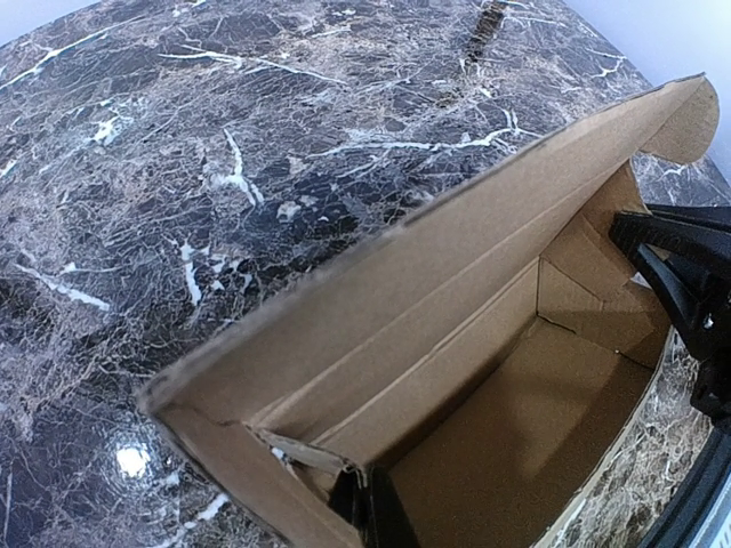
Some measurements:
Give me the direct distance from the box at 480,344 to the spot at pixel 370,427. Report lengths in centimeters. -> 7.2 centimetres.
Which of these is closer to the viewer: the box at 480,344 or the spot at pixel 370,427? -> The spot at pixel 370,427.
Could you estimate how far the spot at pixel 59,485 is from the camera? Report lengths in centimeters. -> 14.9 centimetres.
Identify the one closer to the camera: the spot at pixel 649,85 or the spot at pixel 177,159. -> The spot at pixel 177,159.
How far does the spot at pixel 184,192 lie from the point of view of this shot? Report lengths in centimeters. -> 23.0 centimetres.
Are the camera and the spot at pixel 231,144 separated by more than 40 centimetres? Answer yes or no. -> No.
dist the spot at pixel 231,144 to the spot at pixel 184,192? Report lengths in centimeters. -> 4.8 centimetres.
